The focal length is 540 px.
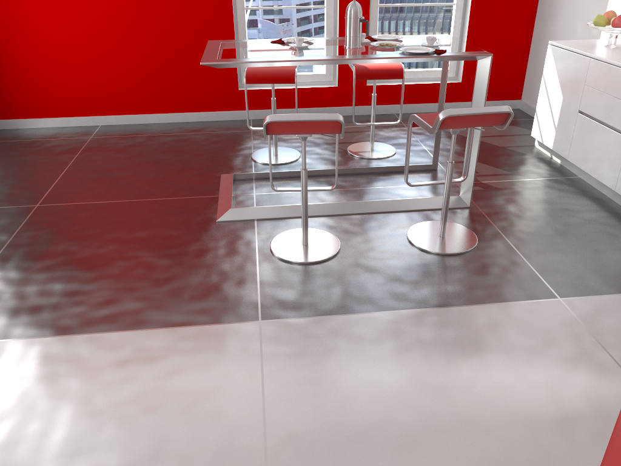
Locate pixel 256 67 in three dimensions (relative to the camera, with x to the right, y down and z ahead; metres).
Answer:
(-0.42, -1.28, 4.16)

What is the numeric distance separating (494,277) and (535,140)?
2321 millimetres

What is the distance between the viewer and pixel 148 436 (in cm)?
196

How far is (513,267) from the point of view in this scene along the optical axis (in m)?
2.96

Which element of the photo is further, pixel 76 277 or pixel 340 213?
pixel 340 213

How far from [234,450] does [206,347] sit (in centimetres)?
59

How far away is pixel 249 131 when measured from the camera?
5148 millimetres

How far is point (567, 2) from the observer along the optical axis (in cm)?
482

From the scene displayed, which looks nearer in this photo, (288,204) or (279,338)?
(279,338)

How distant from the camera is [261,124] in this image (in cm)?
535

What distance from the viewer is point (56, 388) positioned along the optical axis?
86.0 inches

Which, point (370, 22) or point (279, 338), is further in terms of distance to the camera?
point (370, 22)

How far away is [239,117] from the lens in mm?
5496

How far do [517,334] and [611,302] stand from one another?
60 centimetres

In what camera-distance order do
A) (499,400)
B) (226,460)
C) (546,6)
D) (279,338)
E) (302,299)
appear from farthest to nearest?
(546,6) > (302,299) > (279,338) > (499,400) > (226,460)

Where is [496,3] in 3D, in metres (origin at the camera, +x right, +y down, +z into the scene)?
(1.82, -2.24, 5.26)

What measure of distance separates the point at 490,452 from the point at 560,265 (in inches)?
57.1

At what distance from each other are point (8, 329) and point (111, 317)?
1.53 ft

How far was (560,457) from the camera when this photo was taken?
187cm

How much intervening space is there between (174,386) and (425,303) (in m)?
1.25

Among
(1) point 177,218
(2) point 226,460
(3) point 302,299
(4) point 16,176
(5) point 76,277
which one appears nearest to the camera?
(2) point 226,460

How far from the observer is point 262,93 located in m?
5.43

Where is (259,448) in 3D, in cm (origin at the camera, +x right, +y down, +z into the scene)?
(-18, 77, 191)
